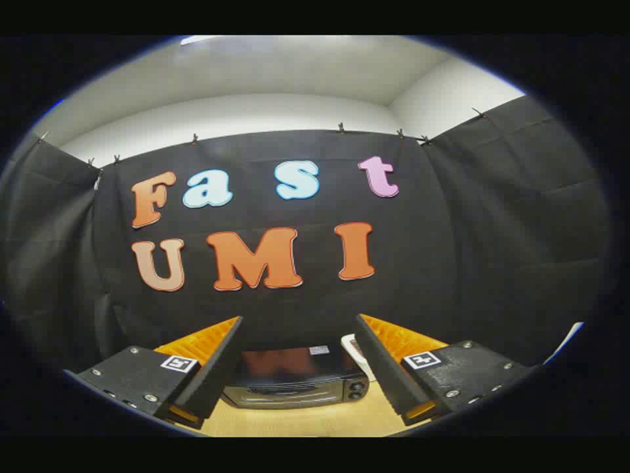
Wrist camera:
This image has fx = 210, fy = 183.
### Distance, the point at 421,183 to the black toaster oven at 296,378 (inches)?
approx. 50 in

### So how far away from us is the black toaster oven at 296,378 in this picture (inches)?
approx. 17 in

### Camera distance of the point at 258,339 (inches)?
approx. 34 in

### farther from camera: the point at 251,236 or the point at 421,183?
the point at 421,183

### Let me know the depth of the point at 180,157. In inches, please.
approx. 37 in

